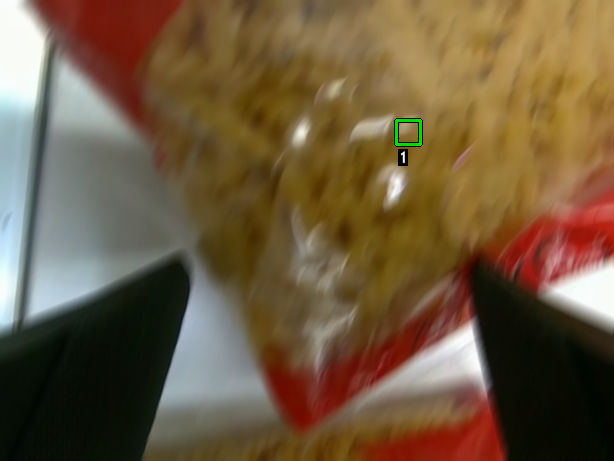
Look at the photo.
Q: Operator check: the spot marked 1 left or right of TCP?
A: right
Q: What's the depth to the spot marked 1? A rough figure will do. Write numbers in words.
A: twelve centimetres
